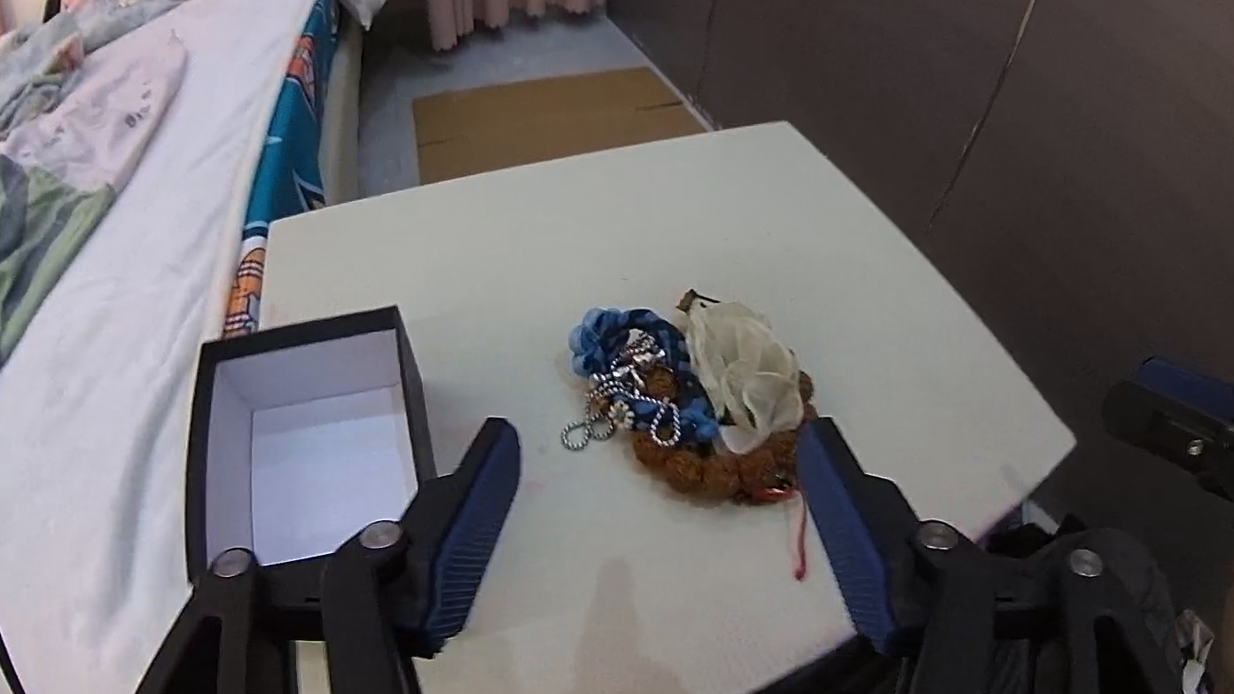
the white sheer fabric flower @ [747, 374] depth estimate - 24.7 centimetres
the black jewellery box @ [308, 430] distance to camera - 22.5 centimetres
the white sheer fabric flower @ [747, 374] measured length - 6.7 centimetres
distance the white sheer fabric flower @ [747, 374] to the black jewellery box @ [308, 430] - 21.8 centimetres
